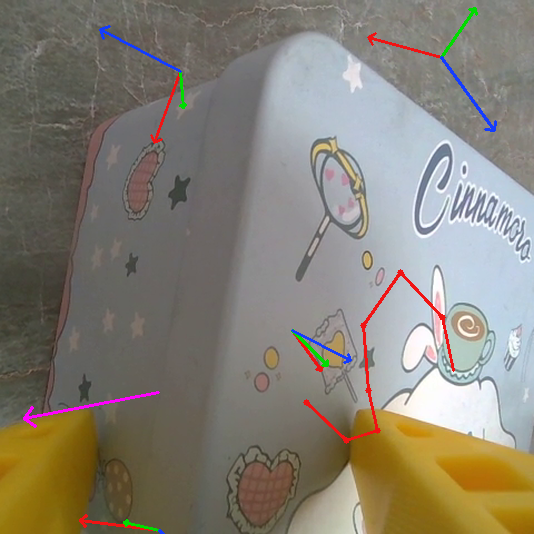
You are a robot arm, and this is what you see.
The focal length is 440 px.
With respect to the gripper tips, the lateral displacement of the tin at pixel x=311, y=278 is 0.016 m to the right.
